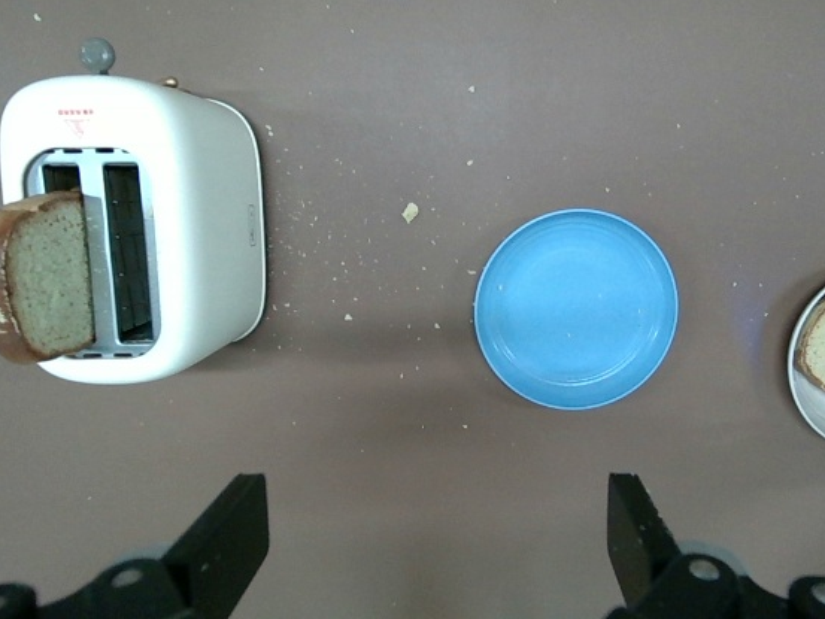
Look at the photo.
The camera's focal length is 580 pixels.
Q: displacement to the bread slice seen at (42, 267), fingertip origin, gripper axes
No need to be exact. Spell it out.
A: Two hundred sixty-six millimetres to the left, forty-four millimetres up, two hundred five millimetres forward
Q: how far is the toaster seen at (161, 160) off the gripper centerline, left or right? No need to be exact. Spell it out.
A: Two hundred nine millimetres to the left
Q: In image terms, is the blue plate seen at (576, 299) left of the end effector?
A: No
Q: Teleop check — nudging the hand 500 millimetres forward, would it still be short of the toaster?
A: No
